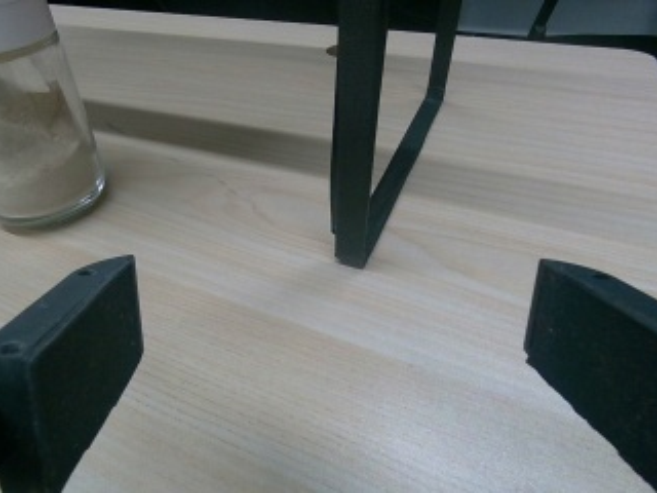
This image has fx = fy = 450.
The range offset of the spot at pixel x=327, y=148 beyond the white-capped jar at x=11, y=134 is 0.077 m.
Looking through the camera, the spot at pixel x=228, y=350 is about 0.113 m away.
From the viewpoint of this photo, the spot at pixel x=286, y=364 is 0.110 m away.
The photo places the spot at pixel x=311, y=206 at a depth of 0.167 m.
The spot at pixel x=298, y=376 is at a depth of 0.107 m.
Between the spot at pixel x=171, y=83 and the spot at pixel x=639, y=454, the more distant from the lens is the spot at pixel x=171, y=83.
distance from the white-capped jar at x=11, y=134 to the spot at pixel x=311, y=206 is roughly 0.101 m
